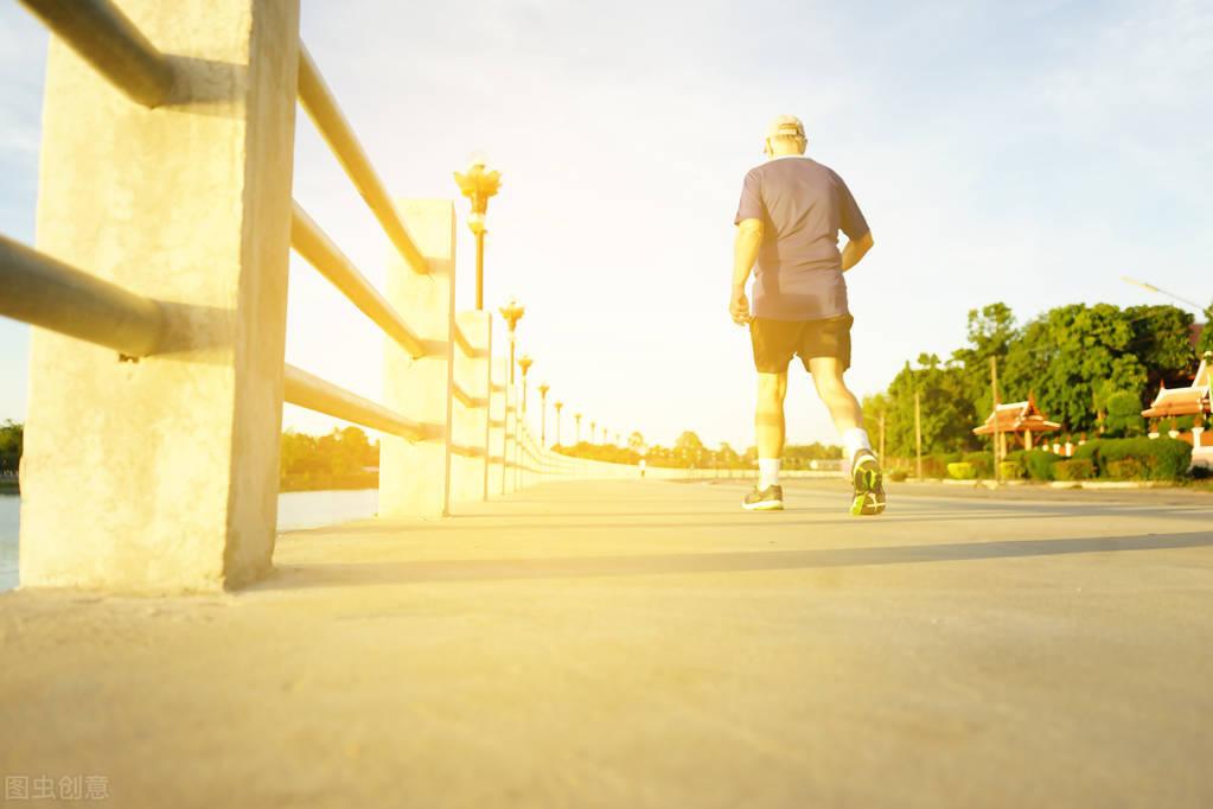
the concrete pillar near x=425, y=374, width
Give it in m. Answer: About 0.27 m.
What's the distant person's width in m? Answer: About 0.50 m.
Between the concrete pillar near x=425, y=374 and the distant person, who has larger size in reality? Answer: The distant person.
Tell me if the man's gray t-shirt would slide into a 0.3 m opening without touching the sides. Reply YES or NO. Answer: NO.
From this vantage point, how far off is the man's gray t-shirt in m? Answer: About 4.42 m.
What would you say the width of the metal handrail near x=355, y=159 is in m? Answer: About 0.08 m.
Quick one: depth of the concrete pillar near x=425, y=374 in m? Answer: About 4.03 m.
